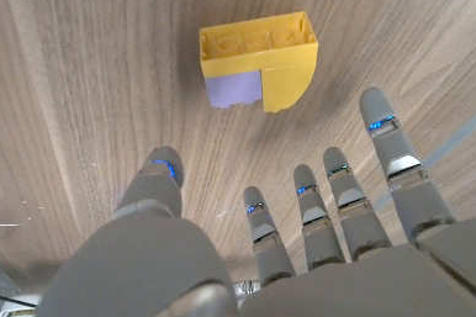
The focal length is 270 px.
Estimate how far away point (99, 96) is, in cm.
18.8
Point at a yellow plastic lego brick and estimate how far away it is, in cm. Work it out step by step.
Position in the image: (268, 45)
Edges: (205, 75), (316, 56)
Span in the image = sqrt((316 - 205)^2 + (75 - 56)^2) = 113 px
Real span: about 6.1 cm
Distance from the camera = focal length * real span / span in the image = 270 * 6.1 / 113 = 14.6 cm
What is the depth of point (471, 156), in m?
0.307
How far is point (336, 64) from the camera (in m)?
0.192
